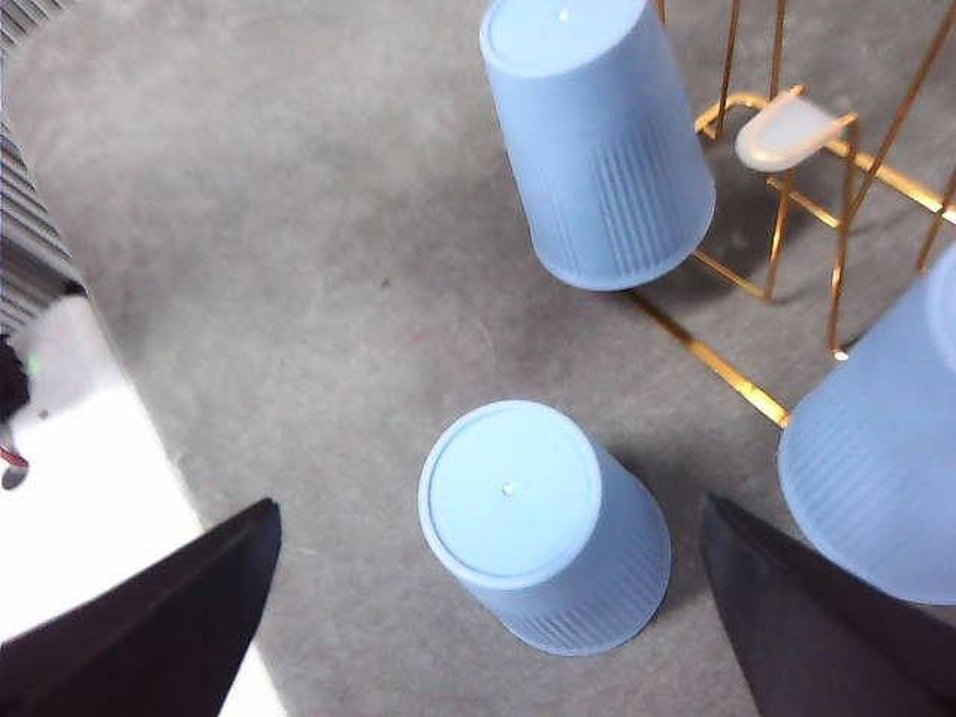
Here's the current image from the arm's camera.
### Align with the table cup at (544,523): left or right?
right

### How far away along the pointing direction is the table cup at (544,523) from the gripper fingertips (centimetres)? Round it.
roughly 6 centimetres

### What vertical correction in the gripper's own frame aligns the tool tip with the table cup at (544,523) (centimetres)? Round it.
down by 4 centimetres

